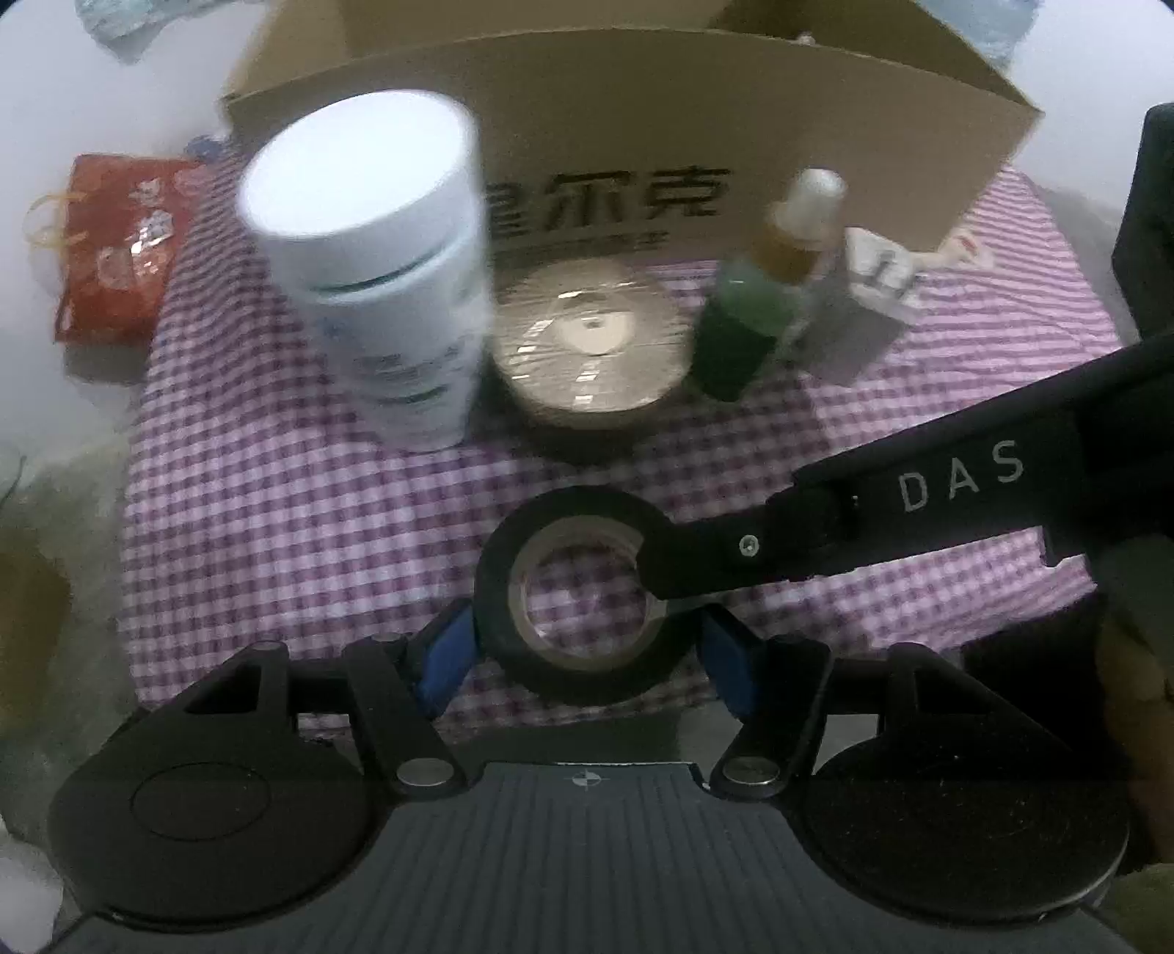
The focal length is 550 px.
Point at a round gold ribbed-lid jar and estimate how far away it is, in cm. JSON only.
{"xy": [591, 346], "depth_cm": 14.7}
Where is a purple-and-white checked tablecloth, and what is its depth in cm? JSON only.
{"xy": [294, 514], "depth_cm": 16.5}
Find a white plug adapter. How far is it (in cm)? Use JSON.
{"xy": [866, 294], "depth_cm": 15.8}
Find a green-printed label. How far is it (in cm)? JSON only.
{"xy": [410, 356], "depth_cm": 12.3}
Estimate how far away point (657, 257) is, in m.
0.202
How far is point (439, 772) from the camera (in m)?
0.061
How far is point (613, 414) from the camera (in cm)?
14.5
